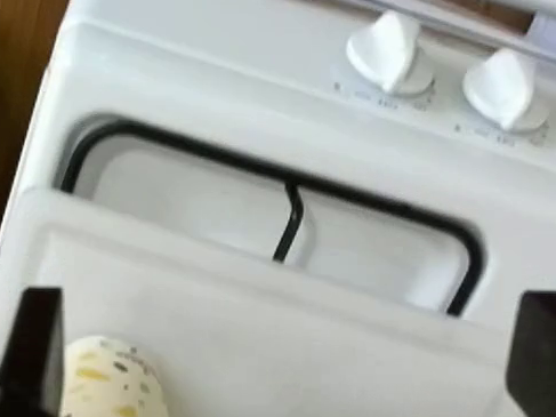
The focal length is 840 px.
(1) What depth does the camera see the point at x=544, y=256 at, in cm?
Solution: 48.6cm
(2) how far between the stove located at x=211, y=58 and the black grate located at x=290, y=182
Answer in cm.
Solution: 7.9cm
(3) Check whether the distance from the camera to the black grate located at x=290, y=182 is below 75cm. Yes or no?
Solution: yes
